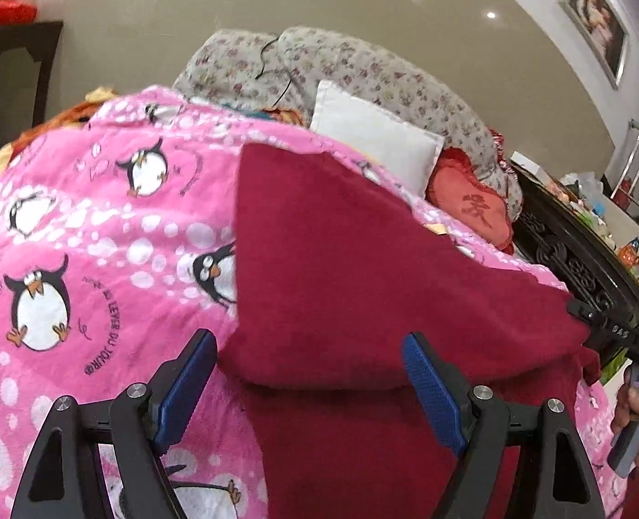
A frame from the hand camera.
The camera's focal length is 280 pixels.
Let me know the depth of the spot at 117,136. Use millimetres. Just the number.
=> 177
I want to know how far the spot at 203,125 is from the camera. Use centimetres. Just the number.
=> 29.0
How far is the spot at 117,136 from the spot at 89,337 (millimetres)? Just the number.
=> 177
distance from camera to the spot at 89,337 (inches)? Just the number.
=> 3.6
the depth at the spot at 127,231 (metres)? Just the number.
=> 0.146
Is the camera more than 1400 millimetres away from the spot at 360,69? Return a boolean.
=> False
